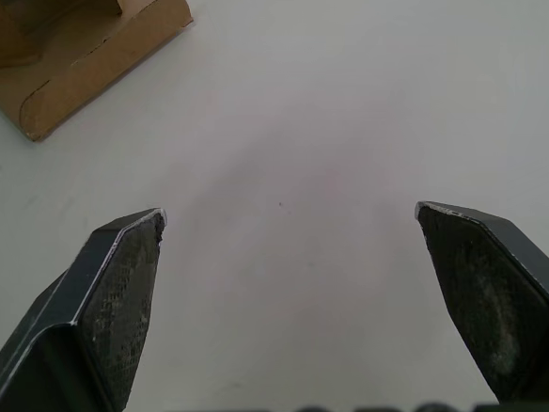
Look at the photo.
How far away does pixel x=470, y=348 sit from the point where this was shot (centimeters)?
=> 8cm
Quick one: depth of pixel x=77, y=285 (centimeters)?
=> 6cm
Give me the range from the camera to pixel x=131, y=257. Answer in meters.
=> 0.08m
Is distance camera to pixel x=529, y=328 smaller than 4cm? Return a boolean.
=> false
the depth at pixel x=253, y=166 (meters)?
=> 0.15m
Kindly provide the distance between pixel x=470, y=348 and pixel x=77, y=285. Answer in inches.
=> 3in
